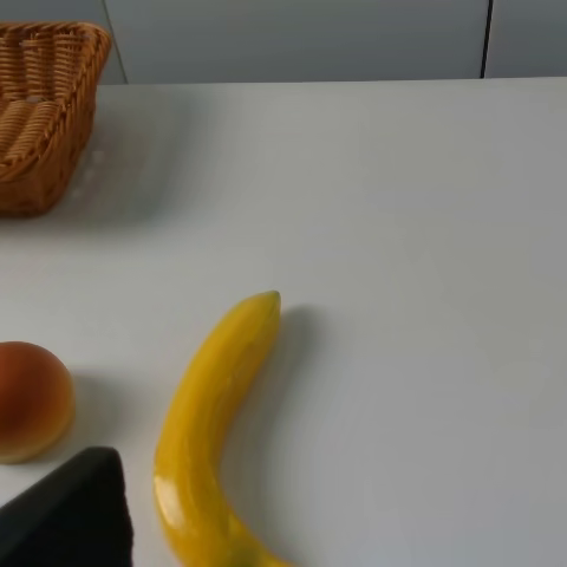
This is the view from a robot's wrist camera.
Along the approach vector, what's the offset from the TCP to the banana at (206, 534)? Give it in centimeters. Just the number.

17.3

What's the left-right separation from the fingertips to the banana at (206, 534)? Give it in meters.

left: 0.085

